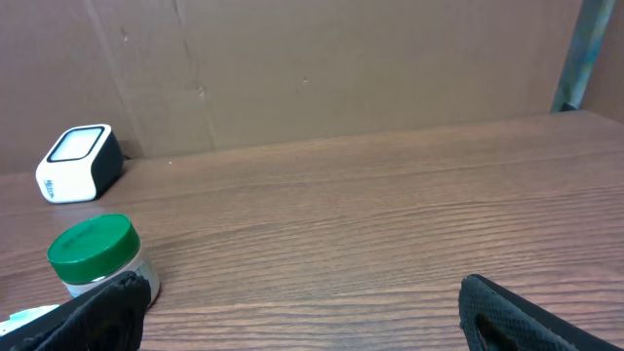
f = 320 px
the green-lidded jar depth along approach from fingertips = 135 millimetres
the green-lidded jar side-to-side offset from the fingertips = left 176 millimetres
